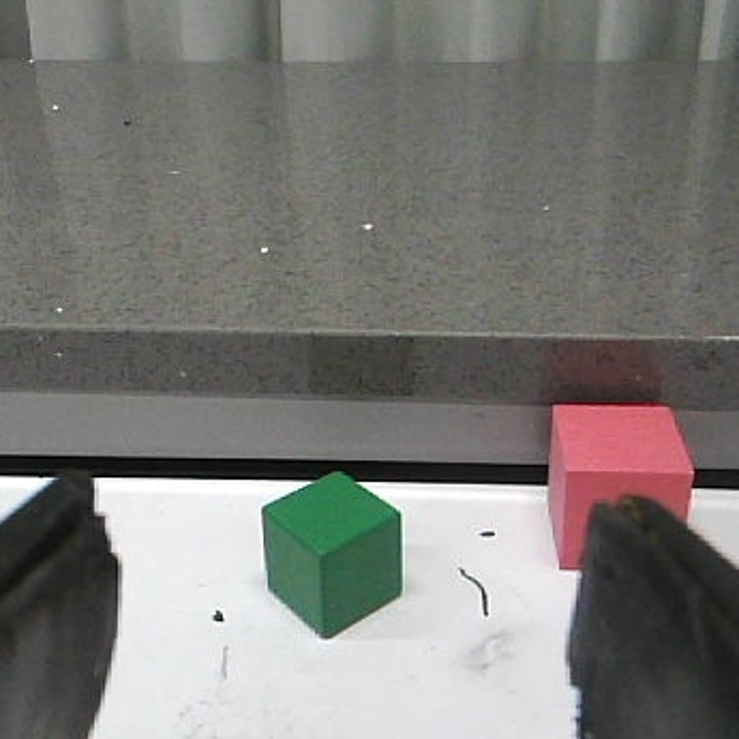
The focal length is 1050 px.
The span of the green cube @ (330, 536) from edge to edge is 0.073 m.
